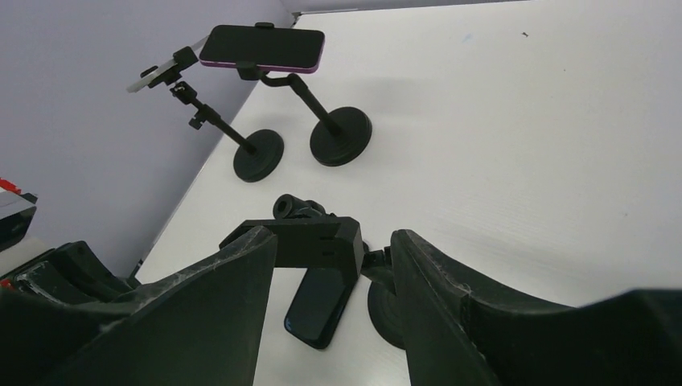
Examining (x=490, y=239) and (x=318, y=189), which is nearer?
(x=490, y=239)

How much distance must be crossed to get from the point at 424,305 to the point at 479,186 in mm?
381

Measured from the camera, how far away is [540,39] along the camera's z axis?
49.8 cm

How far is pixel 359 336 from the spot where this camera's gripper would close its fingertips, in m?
0.326

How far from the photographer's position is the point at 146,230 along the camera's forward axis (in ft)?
2.457

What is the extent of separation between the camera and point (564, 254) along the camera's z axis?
366mm

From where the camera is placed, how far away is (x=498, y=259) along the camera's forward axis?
0.395m

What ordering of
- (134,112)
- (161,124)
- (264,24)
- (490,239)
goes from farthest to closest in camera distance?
(161,124), (134,112), (264,24), (490,239)

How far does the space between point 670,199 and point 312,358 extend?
0.433m

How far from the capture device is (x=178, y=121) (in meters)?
0.743

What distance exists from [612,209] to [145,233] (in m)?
0.812

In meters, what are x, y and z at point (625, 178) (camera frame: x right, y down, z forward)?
(0.310, -0.014, 0.371)

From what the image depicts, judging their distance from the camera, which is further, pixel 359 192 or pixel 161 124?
pixel 161 124

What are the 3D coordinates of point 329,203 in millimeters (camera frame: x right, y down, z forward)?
(-14, 19, 546)

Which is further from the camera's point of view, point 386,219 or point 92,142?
point 92,142

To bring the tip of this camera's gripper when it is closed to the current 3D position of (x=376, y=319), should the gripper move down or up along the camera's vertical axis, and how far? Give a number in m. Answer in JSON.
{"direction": "down", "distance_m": 0.138}

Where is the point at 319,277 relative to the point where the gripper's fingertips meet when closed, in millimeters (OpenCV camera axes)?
(-24, 101, 335)

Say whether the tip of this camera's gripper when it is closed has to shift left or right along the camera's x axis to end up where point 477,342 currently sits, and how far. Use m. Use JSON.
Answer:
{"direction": "right", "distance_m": 0.028}

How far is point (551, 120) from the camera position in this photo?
43.8 cm

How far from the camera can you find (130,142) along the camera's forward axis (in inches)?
26.84

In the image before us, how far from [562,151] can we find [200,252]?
59.1 centimetres

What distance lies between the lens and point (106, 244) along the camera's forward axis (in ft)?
2.276

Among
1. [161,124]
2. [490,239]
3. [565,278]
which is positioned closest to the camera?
[565,278]

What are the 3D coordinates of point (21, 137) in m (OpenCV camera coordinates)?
(-0.513, -0.088, 0.555)

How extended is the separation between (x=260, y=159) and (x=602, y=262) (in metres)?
0.530

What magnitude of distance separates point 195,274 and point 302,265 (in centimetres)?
10.7

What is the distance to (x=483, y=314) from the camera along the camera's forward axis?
0.060 metres
